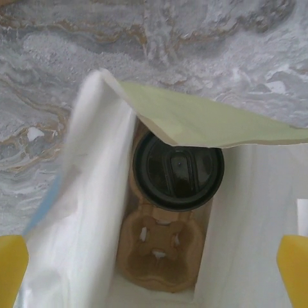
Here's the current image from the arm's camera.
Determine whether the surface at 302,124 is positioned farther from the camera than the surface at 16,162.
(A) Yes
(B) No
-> A
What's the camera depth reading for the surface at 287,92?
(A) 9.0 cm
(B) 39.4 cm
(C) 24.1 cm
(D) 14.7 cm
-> B
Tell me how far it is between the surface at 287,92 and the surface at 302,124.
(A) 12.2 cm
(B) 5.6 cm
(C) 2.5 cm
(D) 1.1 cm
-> B
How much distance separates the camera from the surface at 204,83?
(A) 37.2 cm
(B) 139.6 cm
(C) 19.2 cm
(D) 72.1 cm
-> A
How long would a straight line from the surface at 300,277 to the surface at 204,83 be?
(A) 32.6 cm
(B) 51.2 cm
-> A
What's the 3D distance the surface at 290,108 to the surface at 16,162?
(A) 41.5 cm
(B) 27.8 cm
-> A
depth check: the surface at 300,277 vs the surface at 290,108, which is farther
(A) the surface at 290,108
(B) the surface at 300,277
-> A
